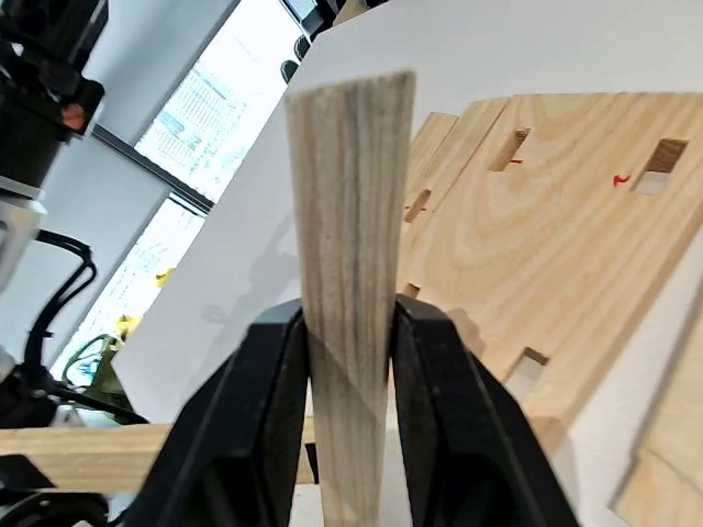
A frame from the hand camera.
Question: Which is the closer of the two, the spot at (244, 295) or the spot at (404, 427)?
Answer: The spot at (404, 427)

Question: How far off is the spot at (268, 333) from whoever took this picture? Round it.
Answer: 8 cm

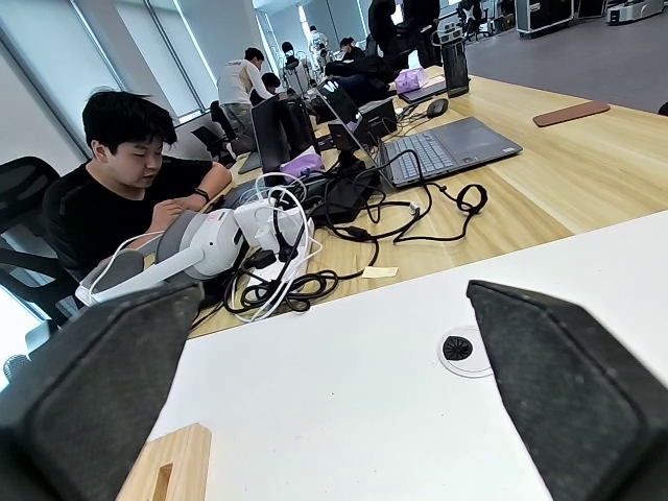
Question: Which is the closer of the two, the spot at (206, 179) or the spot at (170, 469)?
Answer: The spot at (170, 469)

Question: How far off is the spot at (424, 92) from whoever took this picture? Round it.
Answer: 131 cm

